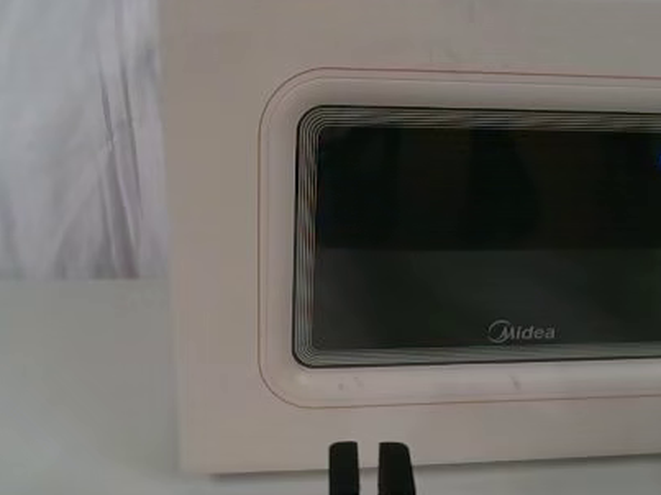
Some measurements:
<question>Please tell me the depth of the microwave door near (522, 249) as seen from the camera. Use mm.</question>
<answer>303 millimeters</answer>
<question>is the point at (302, 228) further away than 100 millimeters from cam</question>
<answer>yes</answer>
<question>Now determine: the point at (469, 420) or the point at (399, 141), which is farther from the camera?</question>
<answer>the point at (469, 420)</answer>
<question>Of the two, the point at (455, 149) and the point at (148, 348), which is closest to the camera?</question>
<answer>the point at (455, 149)</answer>
<question>Could you estimate how far the point at (647, 215) is from the camera? Use mm.</question>
<answer>303 millimeters</answer>
<question>If you measured straight from the microwave door near (522, 249) to the point at (302, 228) with a ruler, what would you get? Use mm.</question>
<answer>104 millimeters</answer>
<question>Less than 400 millimeters between the lens and the point at (515, 168)?</question>
<answer>yes</answer>
